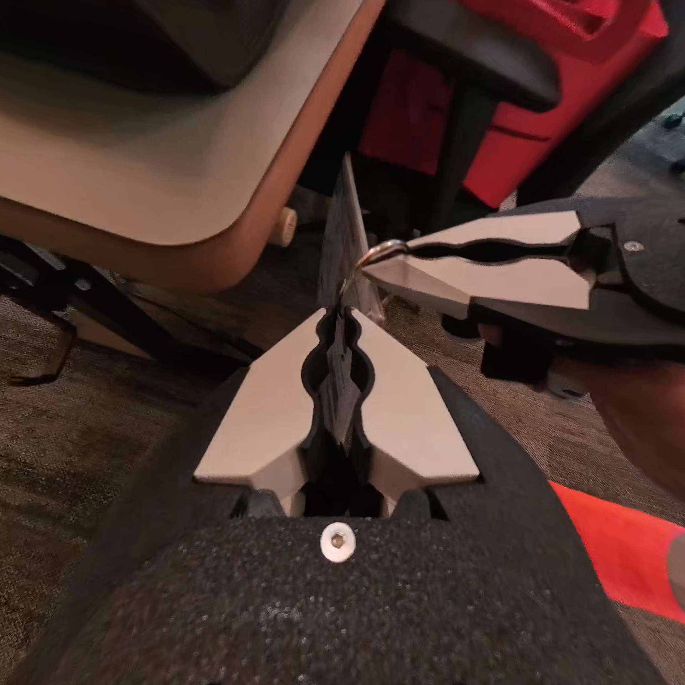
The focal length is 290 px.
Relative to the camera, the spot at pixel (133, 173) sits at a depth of 10.0cm.
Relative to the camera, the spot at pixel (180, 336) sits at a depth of 85.0cm.
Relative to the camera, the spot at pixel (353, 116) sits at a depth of 51.8cm.
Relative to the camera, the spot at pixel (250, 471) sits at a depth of 6.4cm.
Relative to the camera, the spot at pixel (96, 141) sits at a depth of 10.2cm.
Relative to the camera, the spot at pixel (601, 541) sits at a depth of 49.7cm.
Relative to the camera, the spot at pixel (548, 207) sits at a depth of 14.2cm.
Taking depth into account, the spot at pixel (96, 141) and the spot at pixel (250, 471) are 12.7cm apart.
